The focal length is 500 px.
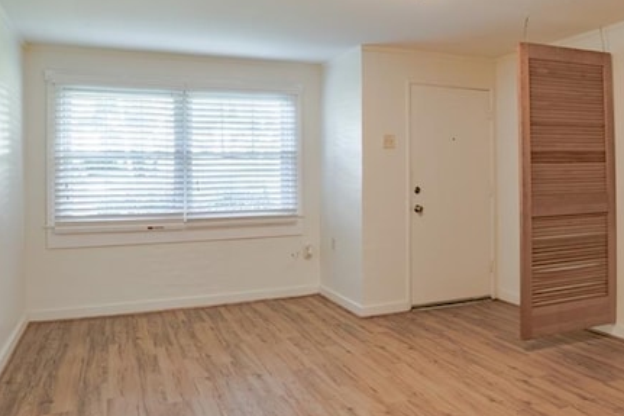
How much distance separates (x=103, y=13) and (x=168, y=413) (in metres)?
2.49

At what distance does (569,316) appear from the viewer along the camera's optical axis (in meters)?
3.53

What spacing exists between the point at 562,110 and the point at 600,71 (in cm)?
51

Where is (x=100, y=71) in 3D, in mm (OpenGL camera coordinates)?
(-1833, 1183, -4299)

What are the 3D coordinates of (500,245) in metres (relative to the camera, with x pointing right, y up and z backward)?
(1.82, -0.36, -4.91)

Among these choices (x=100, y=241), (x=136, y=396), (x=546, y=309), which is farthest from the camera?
(x=100, y=241)

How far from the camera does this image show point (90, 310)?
4411 millimetres

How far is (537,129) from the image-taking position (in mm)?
3327

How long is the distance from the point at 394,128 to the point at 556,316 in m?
1.95

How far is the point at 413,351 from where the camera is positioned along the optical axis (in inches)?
141

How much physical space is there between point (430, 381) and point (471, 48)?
2804 millimetres

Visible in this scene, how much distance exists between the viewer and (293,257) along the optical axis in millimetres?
5085

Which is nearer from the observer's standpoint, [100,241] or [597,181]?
[597,181]

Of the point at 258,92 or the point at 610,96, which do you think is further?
the point at 258,92

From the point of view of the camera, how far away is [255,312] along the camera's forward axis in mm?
4572

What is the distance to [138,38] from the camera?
390 cm

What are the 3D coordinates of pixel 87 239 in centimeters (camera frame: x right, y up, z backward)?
(-194, -27, -437)

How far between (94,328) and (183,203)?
127 centimetres

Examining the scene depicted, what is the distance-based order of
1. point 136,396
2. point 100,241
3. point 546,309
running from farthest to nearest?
1. point 100,241
2. point 546,309
3. point 136,396

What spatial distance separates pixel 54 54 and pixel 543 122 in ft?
12.7

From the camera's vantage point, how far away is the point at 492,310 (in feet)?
15.0

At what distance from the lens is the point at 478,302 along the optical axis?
485 cm

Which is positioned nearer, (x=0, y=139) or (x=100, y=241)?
(x=0, y=139)
